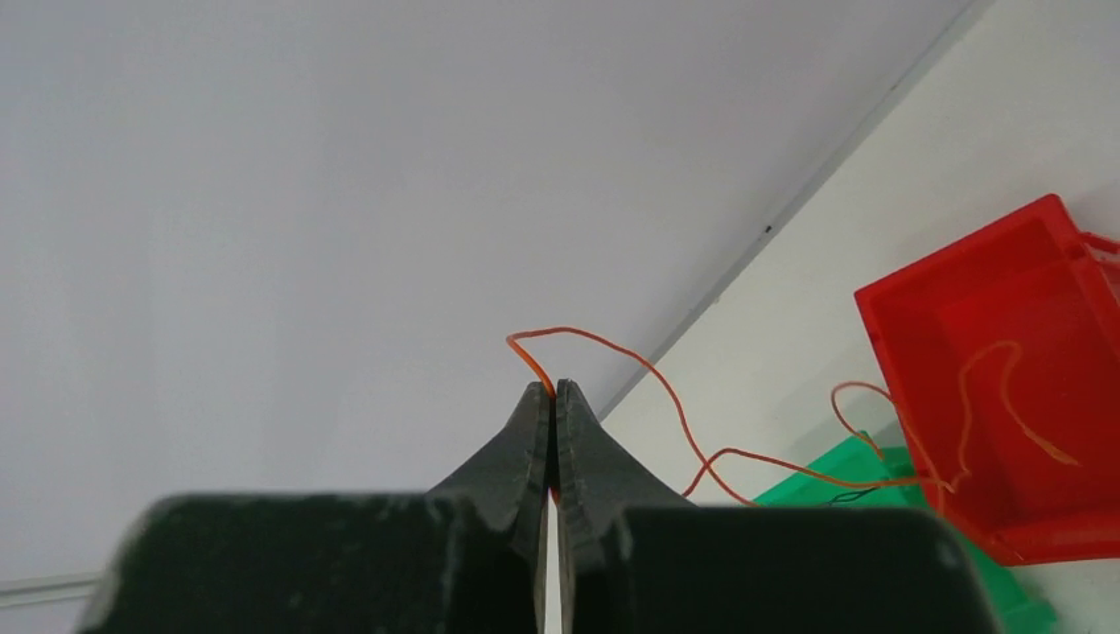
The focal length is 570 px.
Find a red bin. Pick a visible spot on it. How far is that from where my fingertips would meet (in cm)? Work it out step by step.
Where the fingertips would meet: at (556, 390), depth ≈ 14.9 cm
Red bin: at (993, 320), depth ≈ 37.4 cm
Forward = object depth - fingertip depth = 37.4 - 14.9 = 22.5 cm
Right of the fingertips ≈ 28.8 cm
Down from the fingertips ≈ -1.9 cm
Total distance = √(forward² + right² + down²) = √(22.5² + 28.8² + (-1.9)²) = 36.6 cm
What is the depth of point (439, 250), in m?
0.491
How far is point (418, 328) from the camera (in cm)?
56.2
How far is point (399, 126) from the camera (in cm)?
39.5
